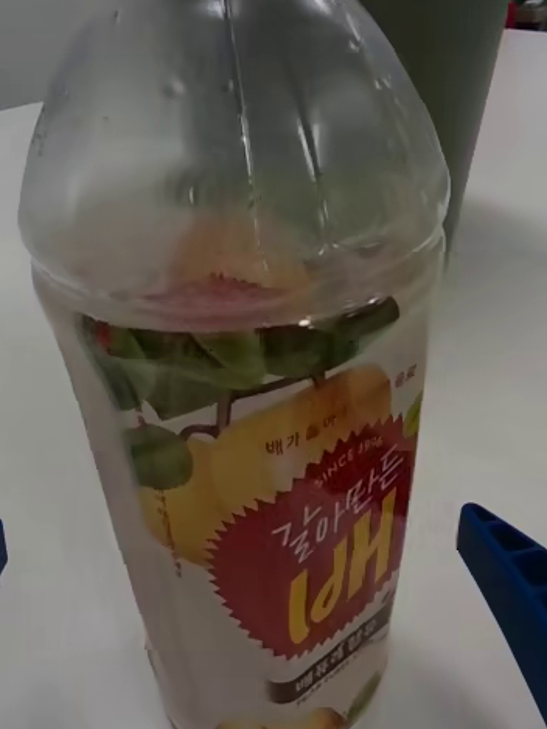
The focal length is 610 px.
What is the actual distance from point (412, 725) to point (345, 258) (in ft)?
0.48

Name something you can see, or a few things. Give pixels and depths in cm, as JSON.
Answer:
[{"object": "bottle", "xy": [252, 369], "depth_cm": 8.0}]

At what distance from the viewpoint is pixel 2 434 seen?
26.8 centimetres

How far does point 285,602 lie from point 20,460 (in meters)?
0.18

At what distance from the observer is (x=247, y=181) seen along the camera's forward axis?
7.2 cm

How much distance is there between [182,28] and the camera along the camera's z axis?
0.230ft

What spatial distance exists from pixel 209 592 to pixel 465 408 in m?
0.19

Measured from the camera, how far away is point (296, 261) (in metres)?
0.08

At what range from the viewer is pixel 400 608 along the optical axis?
0.20m

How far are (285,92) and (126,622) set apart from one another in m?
0.17

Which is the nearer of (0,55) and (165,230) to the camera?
(165,230)

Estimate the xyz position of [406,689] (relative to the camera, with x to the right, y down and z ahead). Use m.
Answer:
(0.038, 0.093, 0.177)

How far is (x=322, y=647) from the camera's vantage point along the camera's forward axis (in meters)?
0.13

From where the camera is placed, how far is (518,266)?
1.245ft

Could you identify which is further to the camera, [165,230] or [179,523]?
[179,523]

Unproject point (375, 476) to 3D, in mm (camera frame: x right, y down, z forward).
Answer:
(17, 19, 107)

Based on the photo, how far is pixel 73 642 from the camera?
0.19 meters

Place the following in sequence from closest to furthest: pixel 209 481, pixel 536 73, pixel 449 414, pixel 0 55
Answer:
pixel 209 481, pixel 449 414, pixel 536 73, pixel 0 55
